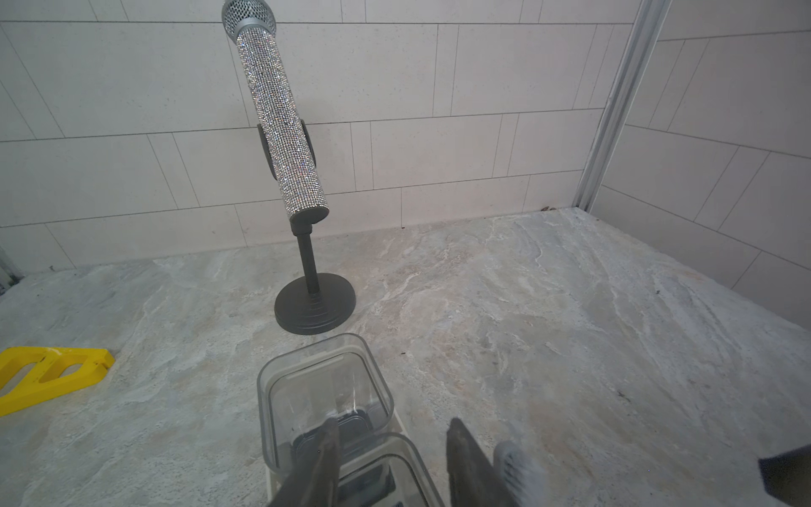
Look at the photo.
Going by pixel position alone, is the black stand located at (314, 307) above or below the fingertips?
above
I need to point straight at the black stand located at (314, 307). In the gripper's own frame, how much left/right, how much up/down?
left: 105 mm, down: 125 mm
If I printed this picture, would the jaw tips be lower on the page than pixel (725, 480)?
no
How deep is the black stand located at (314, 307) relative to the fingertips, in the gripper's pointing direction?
approximately 247 mm
